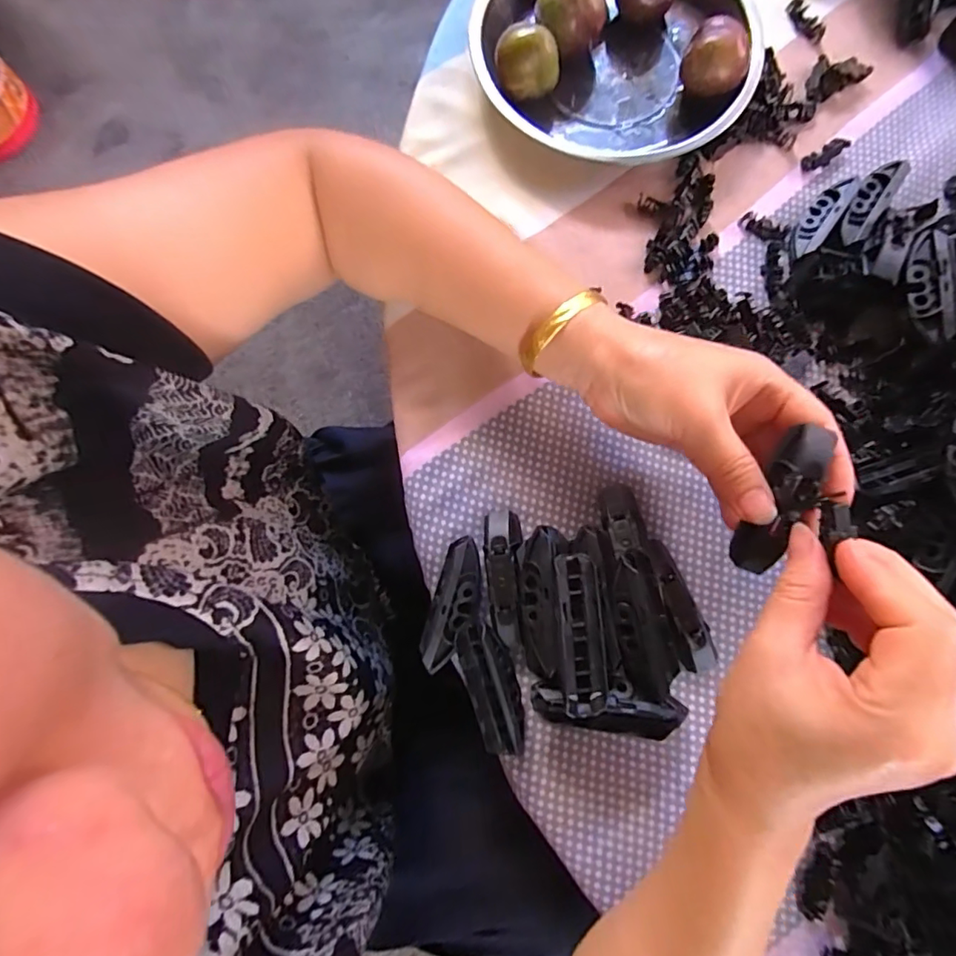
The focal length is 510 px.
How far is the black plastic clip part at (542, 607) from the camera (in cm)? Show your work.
Opposite edges: (543, 525), (537, 681)
Actual span ≈ 7.9 cm
Apparent span = sqrt((543 - 537)^2 + (681 - 525)^2) = 156 px
Distance from the camera = focal length * actual span / apparent span = 510 * 7.9 / 156 = 25.8 cm
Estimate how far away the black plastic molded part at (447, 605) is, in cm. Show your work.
Opposite edges: (473, 539), (431, 673)
Actual span ≈ 7.5 cm
Apparent span = sqrt((473 - 431)^2 + (673 - 539)^2) = 140 px
Distance from the camera = focal length * actual span / apparent span = 510 * 7.5 / 140 = 27.3 cm
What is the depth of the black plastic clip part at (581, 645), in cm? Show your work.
Opposite edges: (575, 553), (587, 718)
Actual span ≈ 8.1 cm
Apparent span = sqrt((587 - 575)^2 + (718 - 553)^2) = 165 px
Distance from the camera = focal length * actual span / apparent span = 510 * 8.1 / 165 = 25.0 cm
